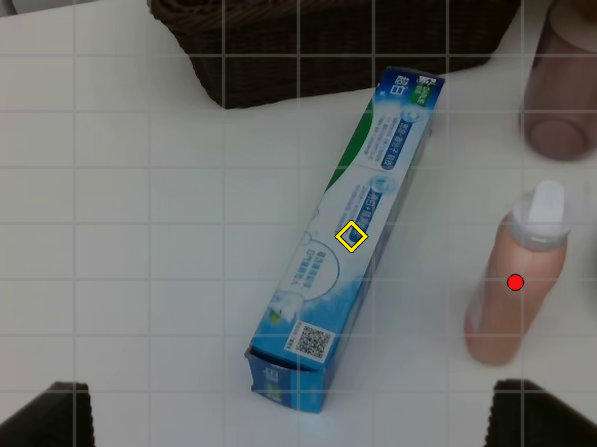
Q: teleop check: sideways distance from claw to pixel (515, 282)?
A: 11.2 centimetres to the right
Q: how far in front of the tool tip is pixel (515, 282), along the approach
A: 16.6 centimetres
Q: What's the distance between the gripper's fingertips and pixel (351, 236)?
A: 23.3 centimetres
